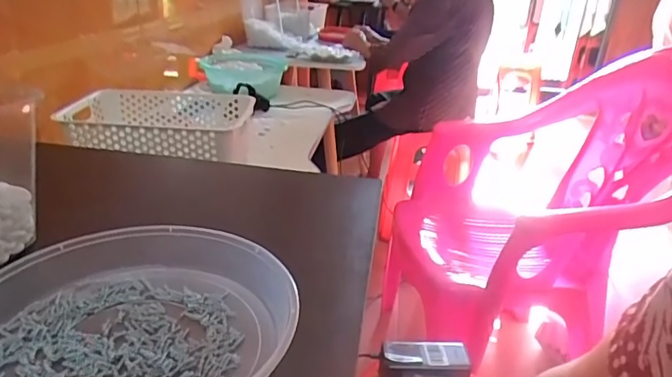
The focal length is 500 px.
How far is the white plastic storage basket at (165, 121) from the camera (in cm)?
90.9
